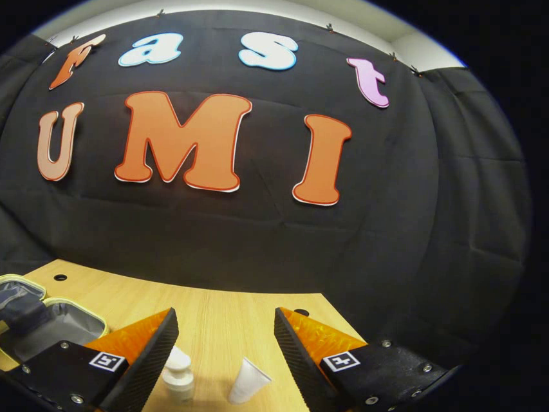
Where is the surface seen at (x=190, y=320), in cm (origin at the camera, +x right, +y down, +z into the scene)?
(-19.3, 32.6, 40.5)

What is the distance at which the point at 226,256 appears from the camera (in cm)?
56.5

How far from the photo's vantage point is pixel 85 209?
1.396ft

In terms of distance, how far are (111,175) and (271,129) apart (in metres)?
0.47

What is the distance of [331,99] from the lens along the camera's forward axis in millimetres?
550

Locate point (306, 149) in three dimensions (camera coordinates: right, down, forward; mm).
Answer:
(94, -178, 553)

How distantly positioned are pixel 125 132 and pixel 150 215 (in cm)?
28.7

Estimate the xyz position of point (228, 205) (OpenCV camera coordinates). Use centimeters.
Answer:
(-12.0, -0.3, 53.4)

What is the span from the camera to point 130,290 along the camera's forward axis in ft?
1.49

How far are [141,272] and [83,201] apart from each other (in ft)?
1.06

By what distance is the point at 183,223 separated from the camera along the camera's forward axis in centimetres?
51.5

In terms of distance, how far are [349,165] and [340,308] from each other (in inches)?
24.06

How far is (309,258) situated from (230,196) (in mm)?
329

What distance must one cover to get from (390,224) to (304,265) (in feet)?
1.19

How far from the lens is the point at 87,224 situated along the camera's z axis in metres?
0.44

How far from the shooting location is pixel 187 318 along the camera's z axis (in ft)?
1.35

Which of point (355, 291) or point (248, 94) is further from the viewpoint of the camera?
point (355, 291)

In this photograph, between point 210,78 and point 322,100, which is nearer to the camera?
point 210,78

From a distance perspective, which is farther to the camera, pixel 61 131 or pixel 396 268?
pixel 396 268

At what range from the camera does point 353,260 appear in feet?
2.19

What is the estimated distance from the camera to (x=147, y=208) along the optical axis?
48.2 cm
